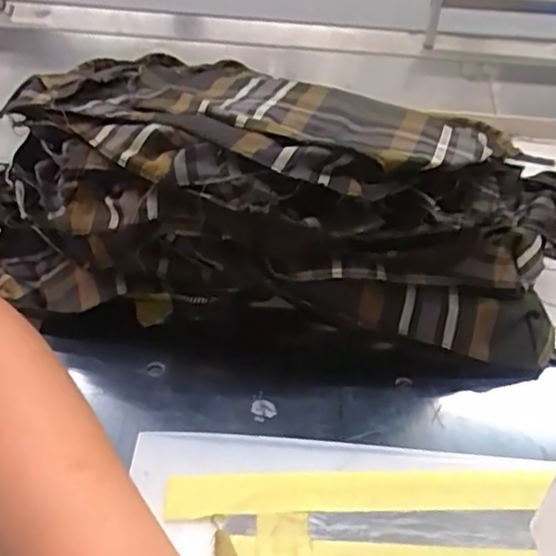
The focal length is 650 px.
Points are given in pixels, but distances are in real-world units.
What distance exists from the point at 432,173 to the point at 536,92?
809mm

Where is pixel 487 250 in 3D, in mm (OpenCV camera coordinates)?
(128, -17, 403)

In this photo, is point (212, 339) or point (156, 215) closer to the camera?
point (156, 215)

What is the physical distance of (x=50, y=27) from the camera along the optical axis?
107.4cm

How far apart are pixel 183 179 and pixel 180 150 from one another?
0.061 feet

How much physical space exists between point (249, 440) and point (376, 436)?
0.070 meters

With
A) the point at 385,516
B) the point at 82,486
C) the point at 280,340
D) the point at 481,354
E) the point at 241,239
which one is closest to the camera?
the point at 82,486

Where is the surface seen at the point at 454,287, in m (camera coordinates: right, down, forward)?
(0.108, 0.006, 0.404)

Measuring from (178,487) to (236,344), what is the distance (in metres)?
0.131

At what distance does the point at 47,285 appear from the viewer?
42.2 cm

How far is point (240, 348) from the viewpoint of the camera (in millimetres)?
423

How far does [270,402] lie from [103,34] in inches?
34.88

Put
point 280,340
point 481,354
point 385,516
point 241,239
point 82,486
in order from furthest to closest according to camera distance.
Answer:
1. point 280,340
2. point 481,354
3. point 241,239
4. point 385,516
5. point 82,486

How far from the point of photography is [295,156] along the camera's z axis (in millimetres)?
360

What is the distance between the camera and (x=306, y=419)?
35.6 centimetres

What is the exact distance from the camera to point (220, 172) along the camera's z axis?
35.6cm

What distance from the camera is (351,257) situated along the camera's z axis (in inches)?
15.08

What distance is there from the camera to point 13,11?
1.079 meters

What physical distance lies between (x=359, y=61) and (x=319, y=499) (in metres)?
0.931

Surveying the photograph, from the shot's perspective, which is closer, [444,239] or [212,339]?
[444,239]

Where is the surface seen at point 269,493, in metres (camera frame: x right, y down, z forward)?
(-0.004, 0.104, 0.311)

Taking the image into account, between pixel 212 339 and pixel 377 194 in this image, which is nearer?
pixel 377 194

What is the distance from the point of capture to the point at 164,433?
13.32 inches
